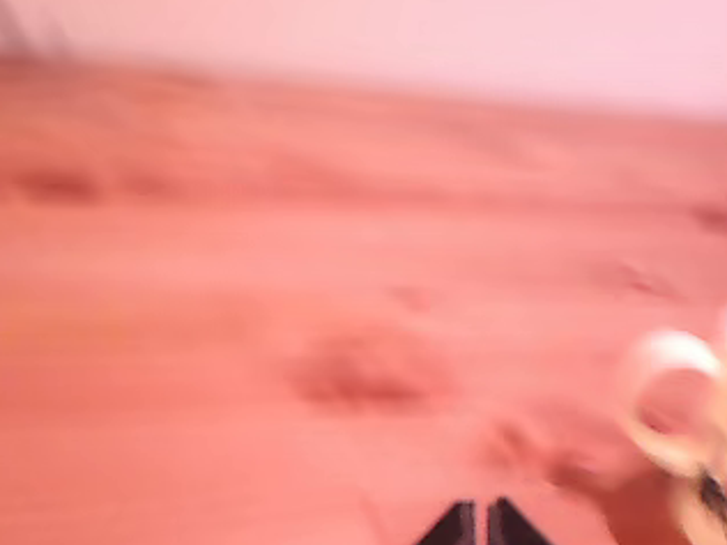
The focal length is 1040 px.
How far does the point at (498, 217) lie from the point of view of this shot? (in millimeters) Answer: 620 millimeters
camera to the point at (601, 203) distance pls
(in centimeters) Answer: 67.0 centimeters
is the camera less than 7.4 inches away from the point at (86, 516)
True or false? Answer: false
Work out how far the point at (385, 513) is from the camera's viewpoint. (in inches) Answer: 14.3 inches
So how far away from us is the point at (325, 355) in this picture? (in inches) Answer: 17.8 inches
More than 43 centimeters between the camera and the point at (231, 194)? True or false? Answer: true
